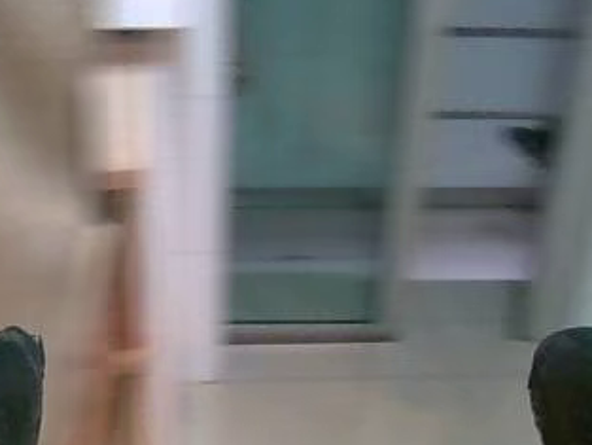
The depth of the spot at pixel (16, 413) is 9 centimetres.
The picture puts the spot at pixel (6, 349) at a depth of 9 centimetres.
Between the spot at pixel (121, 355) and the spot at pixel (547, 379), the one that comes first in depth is the spot at pixel (547, 379).
